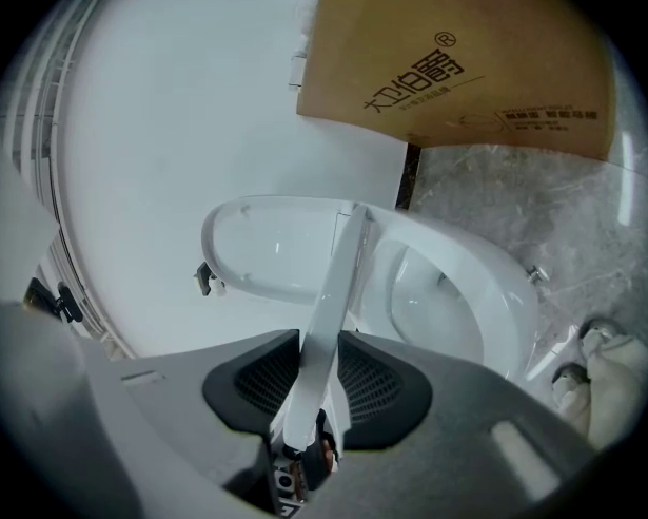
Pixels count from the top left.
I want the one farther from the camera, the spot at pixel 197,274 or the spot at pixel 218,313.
the spot at pixel 218,313
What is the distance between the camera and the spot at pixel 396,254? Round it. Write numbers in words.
forty-three centimetres
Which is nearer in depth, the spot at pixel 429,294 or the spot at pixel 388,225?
the spot at pixel 388,225
